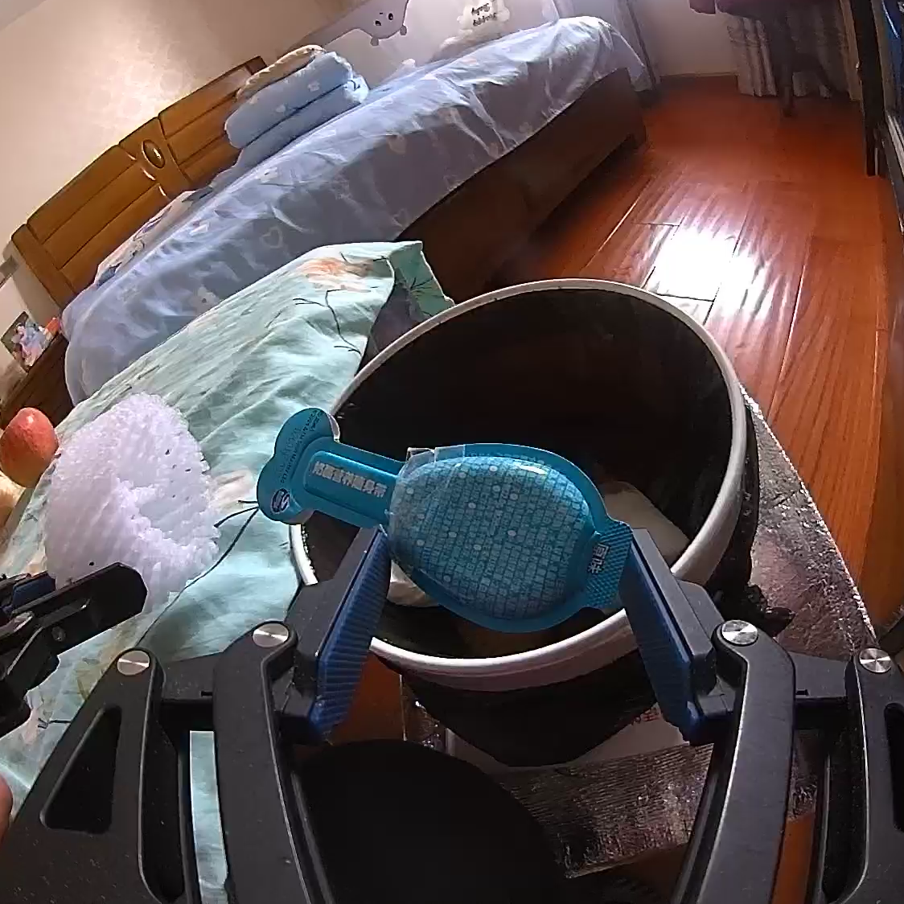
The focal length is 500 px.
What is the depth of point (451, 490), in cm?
11.5
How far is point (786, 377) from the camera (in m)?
0.70
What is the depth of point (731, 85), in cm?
176.6
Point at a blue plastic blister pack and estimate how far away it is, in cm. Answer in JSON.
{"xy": [504, 532], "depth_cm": 10.9}
